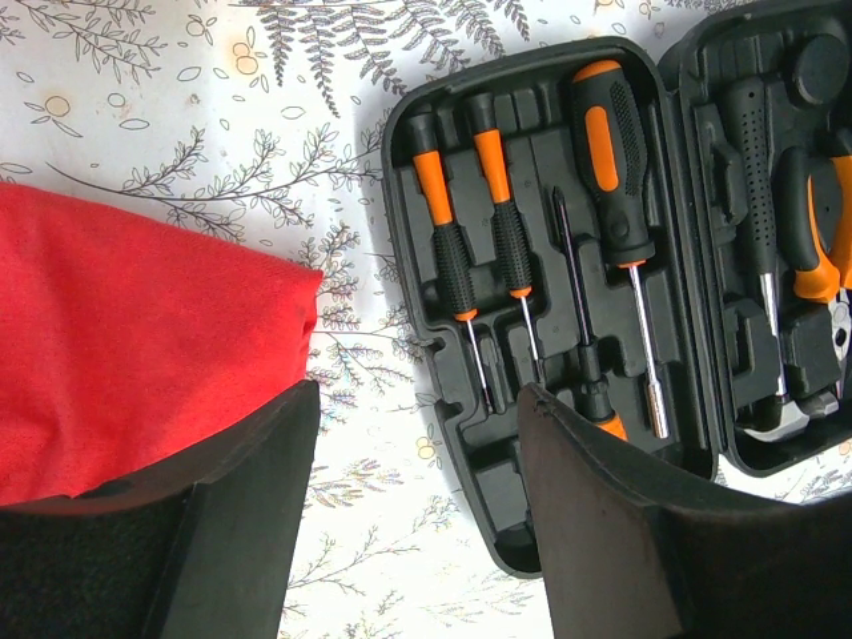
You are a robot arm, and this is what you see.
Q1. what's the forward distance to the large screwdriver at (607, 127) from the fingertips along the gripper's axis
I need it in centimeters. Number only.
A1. 14

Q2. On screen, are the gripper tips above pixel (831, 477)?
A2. yes

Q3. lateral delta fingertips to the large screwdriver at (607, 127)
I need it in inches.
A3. 3 right

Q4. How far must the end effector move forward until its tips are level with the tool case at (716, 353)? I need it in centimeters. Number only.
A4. 9

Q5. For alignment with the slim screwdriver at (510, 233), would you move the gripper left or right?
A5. right

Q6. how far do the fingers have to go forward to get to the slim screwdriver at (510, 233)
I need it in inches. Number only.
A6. 4

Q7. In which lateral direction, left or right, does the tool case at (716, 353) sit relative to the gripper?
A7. right

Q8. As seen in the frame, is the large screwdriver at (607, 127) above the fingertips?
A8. yes

